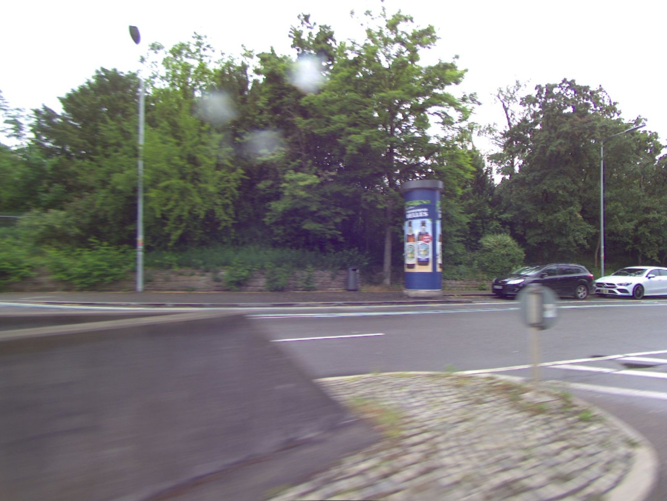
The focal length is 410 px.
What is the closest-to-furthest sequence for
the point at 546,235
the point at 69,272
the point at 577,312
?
1. the point at 577,312
2. the point at 69,272
3. the point at 546,235

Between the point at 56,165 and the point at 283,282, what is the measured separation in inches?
386

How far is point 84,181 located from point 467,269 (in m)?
17.5

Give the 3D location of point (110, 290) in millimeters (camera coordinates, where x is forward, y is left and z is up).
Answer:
(14368, 7746, -1328)

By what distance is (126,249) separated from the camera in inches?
679

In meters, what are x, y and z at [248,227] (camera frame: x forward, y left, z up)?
(19.04, 3.92, 1.01)

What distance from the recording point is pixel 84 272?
14.6 metres

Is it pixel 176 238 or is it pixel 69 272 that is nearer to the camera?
pixel 69 272

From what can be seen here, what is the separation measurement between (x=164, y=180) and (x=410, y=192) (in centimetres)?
872

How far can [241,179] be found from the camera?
748 inches

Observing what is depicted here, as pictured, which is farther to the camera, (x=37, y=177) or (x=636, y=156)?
(x=636, y=156)

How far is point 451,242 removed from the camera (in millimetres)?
19704

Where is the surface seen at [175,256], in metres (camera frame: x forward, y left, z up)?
(16.01, 6.12, -0.21)

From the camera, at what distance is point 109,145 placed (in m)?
16.0

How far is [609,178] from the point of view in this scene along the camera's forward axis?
2677 cm

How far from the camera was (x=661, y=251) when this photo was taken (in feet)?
88.9

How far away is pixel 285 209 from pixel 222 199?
2.85 meters

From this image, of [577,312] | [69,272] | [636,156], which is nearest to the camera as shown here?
[577,312]

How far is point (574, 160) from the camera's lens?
2183 centimetres

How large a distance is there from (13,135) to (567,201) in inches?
1048

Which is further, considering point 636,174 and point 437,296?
point 636,174

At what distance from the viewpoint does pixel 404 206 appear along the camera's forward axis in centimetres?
1539

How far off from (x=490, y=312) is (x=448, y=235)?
8.22 meters
